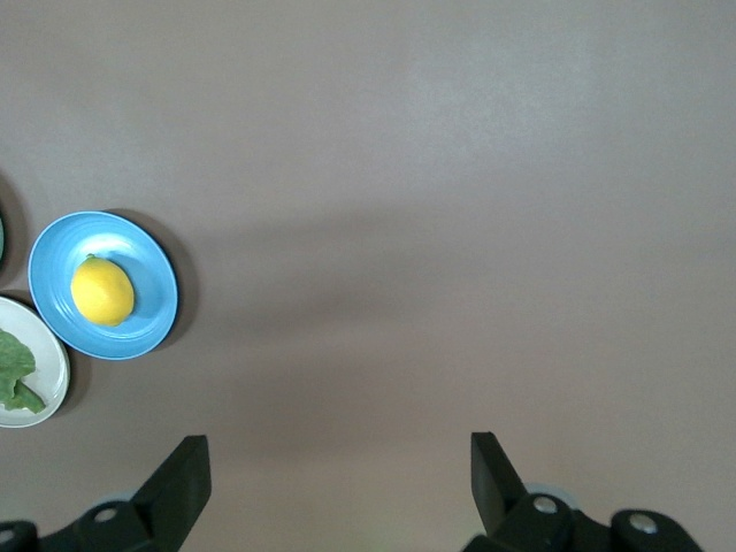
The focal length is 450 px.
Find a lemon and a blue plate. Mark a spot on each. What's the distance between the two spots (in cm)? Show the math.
Lemon: at (104, 296), depth ≈ 52.8 cm
Blue plate: at (108, 236), depth ≈ 56.1 cm
Offset in the image plane ≈ 7.6 cm
Depth offset = 56.1 − 52.8 = 3.3 cm
Total distance = √(offset in the image plane² + depth offset²) = √(7.6² + 3.3²) = 8.3 cm
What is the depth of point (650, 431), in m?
0.583
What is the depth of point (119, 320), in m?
0.553
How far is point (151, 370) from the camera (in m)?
0.622
